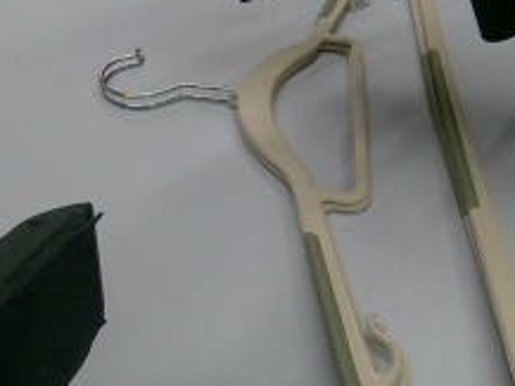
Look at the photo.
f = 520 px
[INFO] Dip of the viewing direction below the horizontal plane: 45 degrees
